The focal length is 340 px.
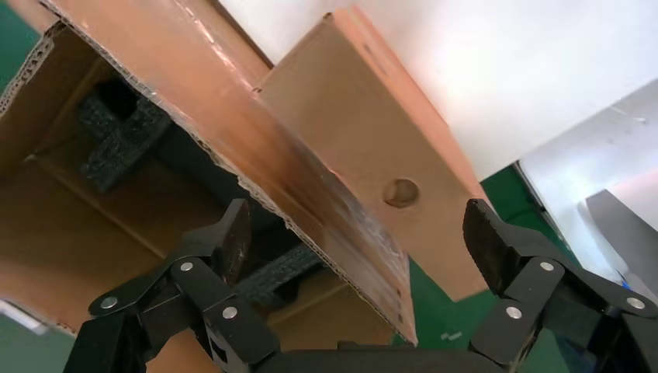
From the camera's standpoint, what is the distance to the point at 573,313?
3.86 inches

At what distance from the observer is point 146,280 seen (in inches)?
4.03

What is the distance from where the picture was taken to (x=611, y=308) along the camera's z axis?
0.297 ft

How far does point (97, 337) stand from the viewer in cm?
8.1

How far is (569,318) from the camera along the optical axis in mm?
99

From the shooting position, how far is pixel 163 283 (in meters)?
0.10

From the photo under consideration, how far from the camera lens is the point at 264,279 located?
1.334 ft

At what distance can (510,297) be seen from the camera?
0.297 feet

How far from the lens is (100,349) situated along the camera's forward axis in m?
0.08
